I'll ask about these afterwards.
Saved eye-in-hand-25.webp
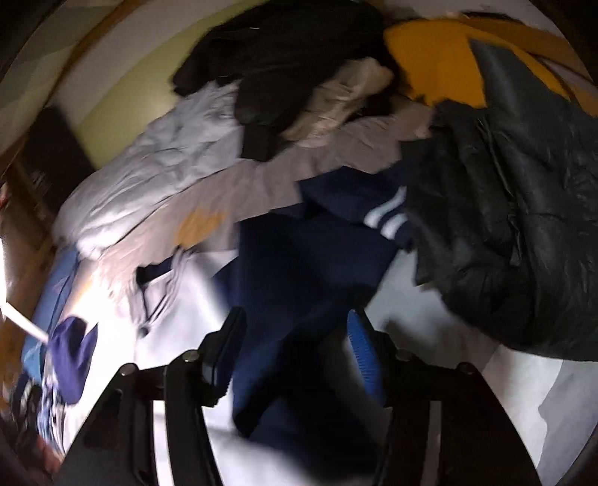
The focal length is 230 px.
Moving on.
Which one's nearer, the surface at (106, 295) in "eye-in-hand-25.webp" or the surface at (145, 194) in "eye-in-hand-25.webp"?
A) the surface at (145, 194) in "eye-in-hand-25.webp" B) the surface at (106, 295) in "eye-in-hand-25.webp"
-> B) the surface at (106, 295) in "eye-in-hand-25.webp"
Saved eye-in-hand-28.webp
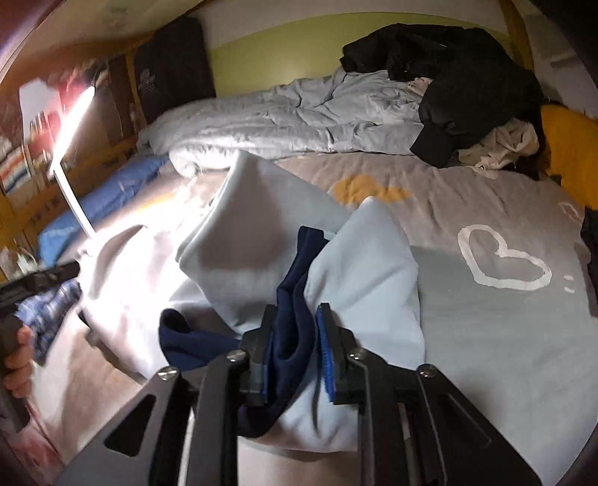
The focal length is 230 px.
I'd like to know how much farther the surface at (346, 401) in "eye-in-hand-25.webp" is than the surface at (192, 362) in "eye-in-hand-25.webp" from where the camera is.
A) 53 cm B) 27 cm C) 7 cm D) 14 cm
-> C) 7 cm
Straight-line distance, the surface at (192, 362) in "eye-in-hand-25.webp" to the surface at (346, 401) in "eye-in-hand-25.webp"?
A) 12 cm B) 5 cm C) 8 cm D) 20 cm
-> A) 12 cm
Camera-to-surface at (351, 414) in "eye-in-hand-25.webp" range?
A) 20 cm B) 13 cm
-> B) 13 cm
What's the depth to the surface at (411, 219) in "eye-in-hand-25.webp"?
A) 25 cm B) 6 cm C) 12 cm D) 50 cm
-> C) 12 cm
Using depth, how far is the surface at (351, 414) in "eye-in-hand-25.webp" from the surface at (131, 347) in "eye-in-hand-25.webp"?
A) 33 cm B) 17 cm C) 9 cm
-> A) 33 cm
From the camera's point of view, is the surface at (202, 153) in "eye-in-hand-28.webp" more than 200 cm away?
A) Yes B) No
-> B) No
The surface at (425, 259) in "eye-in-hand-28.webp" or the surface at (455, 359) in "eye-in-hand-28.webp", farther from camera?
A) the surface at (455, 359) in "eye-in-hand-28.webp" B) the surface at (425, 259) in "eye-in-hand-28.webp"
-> B) the surface at (425, 259) in "eye-in-hand-28.webp"
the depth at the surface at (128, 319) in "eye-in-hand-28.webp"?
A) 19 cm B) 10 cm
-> A) 19 cm
